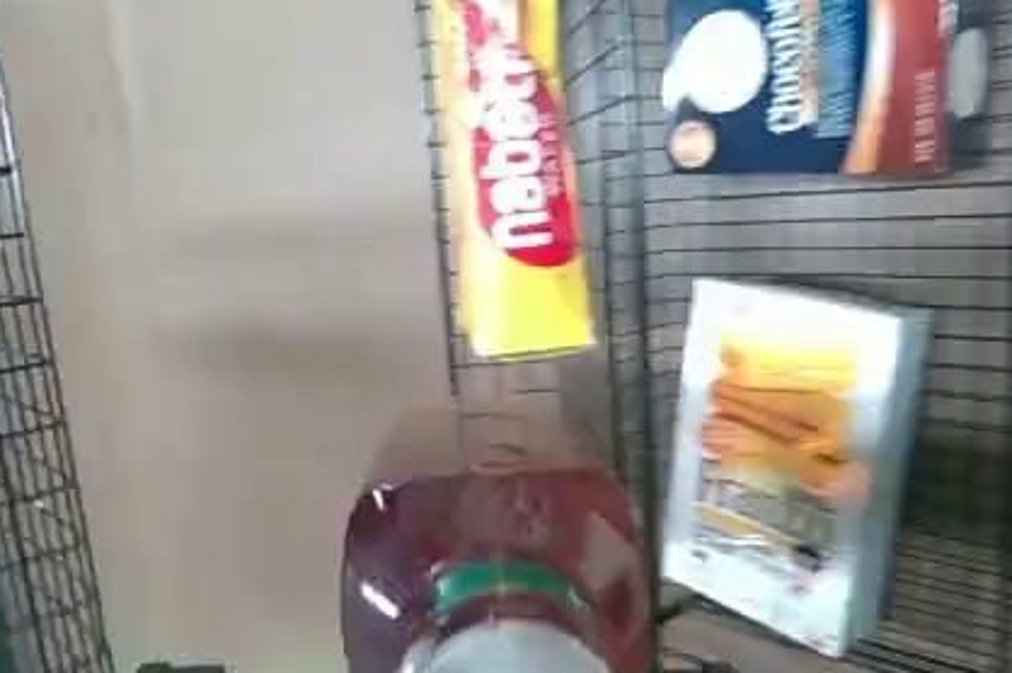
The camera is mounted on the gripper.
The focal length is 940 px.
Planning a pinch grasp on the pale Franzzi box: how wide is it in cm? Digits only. 10.3
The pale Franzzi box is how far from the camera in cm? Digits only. 40.9
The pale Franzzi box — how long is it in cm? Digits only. 15.7
